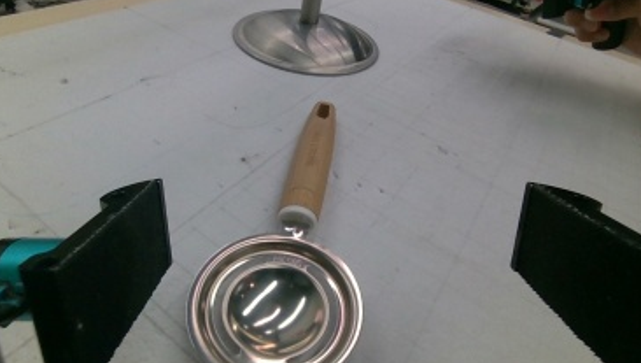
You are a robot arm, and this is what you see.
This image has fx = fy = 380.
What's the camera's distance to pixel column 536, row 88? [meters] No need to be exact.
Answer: 0.40 meters
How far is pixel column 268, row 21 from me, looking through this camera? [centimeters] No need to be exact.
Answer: 39 centimeters
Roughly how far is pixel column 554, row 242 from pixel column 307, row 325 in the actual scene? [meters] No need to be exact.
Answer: 0.10 meters
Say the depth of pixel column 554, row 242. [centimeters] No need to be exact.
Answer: 8 centimeters
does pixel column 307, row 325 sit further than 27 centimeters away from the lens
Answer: No
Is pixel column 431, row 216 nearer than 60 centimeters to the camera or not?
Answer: Yes
